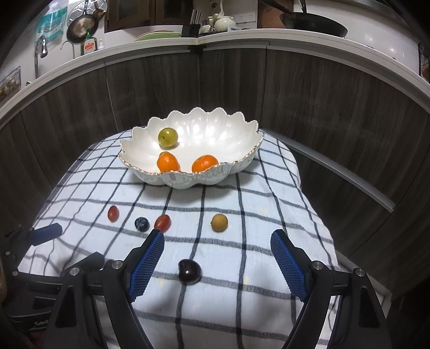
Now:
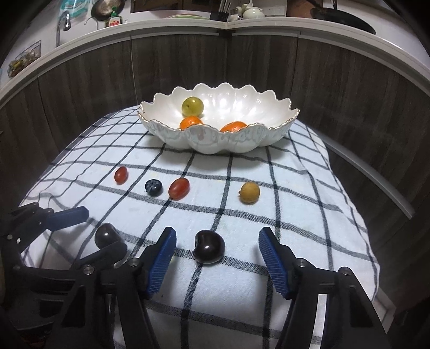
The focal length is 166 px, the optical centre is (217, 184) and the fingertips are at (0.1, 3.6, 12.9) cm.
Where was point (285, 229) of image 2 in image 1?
[251, 251]
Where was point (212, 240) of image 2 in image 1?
[190, 266]
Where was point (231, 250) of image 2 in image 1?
[207, 271]
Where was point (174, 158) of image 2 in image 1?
[155, 193]
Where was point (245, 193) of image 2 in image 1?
[215, 224]
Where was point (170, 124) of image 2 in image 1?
[149, 161]
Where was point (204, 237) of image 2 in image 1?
[184, 265]
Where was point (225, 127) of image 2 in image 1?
[196, 163]
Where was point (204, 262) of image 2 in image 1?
[187, 283]
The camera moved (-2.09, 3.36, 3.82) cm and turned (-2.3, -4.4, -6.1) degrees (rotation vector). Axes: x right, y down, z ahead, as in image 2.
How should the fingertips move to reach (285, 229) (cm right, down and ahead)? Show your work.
Same point in image 1: (251, 251)
Lens distortion: too large to triangulate
Depth by eye ≈ 15.2 cm
Right of the camera ≈ 6.8 cm
Down from the camera ≈ 4.5 cm
From the fingertips = (right, down, depth) - fingertips = (6.8, 4.5, 15.2) - (0.1, 3.6, 12.9) = (6.7, 0.9, 2.3) cm
Between the fingers? no
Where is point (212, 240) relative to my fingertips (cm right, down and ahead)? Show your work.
Same point in image 1: (190, 266)
Lens distortion: too large to triangulate
Depth by eye ≈ 12.4 cm
Right of the camera = (x - centre x) * depth / focal length = (212 - 217) * 12.4 / 166 = -0.4 cm
Down from the camera = (y - centre y) * depth / focal length = (240 - 184) * 12.4 / 166 = 4.2 cm
From the fingertips = (right, down, depth) - fingertips = (-0.4, 4.2, 12.4) - (0.1, 3.6, 12.9) = (-0.5, 0.6, -0.5) cm
Between the fingers? yes
